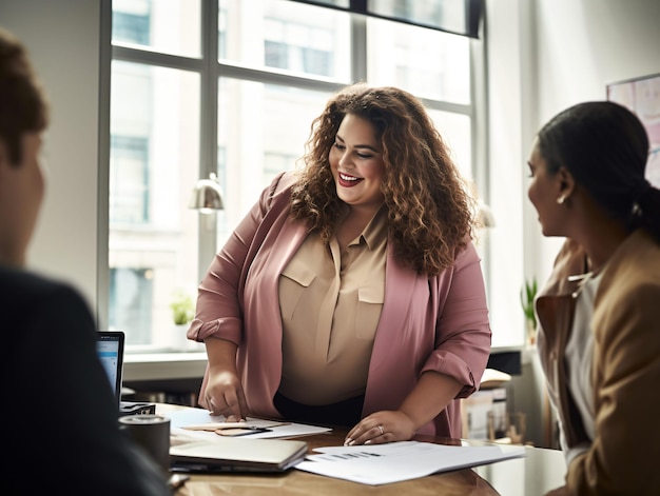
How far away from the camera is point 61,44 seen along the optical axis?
4488 millimetres

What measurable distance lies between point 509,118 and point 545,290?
555 cm

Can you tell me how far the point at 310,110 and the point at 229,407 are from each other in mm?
4318

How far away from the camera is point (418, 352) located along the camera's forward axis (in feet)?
6.04

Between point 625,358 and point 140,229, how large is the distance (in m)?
4.54

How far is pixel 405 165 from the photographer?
194 cm

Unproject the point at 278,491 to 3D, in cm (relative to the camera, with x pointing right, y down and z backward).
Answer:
(-8, 36, -118)

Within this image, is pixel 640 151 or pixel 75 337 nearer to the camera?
pixel 75 337

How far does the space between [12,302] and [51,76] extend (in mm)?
4251

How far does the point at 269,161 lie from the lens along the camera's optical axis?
18.6ft

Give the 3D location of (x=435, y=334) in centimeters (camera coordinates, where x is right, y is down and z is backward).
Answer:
(25, 20, -190)

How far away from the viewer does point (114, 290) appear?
16.5 feet

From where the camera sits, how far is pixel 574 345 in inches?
43.4

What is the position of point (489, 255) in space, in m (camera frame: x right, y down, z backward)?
(1.31, 0.06, -6.60)

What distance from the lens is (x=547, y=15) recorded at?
631cm

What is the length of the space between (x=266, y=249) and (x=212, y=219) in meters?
3.34

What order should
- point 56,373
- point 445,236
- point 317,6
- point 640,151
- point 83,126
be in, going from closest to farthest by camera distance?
point 56,373, point 640,151, point 445,236, point 83,126, point 317,6

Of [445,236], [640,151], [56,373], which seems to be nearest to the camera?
[56,373]

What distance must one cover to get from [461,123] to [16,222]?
633cm

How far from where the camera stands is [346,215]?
2.06 m

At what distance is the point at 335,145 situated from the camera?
2037 mm

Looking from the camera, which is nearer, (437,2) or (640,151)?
(640,151)

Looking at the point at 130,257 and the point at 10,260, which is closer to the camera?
the point at 10,260
